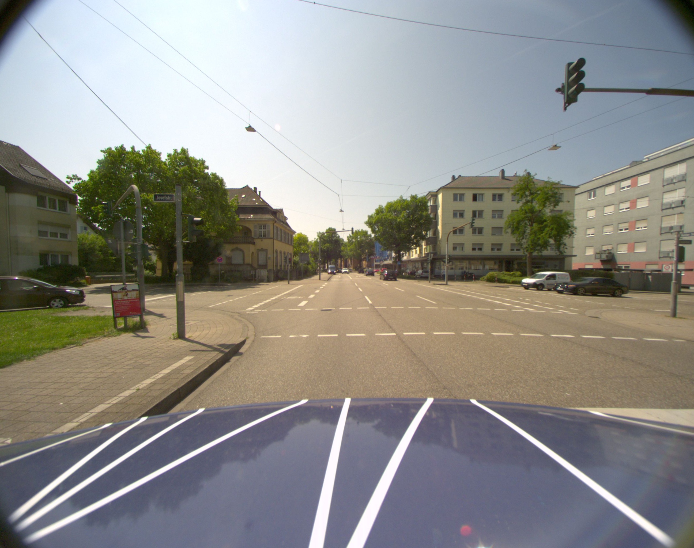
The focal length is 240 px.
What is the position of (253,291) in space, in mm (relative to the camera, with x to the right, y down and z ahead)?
(-7682, 1185, 19816)

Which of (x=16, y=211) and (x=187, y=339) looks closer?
(x=187, y=339)

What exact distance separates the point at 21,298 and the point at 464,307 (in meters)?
20.1

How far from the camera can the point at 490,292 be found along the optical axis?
1864cm

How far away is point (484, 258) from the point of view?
41.7 meters

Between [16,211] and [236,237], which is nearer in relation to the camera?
[16,211]

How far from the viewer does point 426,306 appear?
1122 centimetres

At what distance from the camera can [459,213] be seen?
41.7 meters

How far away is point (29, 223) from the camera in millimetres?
21792

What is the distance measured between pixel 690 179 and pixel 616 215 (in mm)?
9943

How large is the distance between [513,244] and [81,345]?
50366 millimetres

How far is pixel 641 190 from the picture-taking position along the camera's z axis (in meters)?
40.1

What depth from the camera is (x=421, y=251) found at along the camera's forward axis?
5526cm

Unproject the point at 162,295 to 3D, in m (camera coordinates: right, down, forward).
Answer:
(-13.20, 1.36, 17.32)

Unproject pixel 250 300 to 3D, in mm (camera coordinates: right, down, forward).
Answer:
(-5701, 1402, 14152)

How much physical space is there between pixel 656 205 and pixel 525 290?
38.2 meters

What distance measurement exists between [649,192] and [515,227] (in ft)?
76.1

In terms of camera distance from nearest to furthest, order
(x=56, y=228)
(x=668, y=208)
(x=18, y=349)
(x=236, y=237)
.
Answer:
(x=18, y=349) < (x=56, y=228) < (x=236, y=237) < (x=668, y=208)

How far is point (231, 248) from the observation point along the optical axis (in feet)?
112

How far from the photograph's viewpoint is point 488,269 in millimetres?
41630

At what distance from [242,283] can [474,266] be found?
1451 inches

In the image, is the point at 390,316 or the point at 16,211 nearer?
the point at 390,316

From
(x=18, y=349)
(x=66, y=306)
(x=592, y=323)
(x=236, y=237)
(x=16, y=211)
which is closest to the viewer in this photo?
(x=18, y=349)
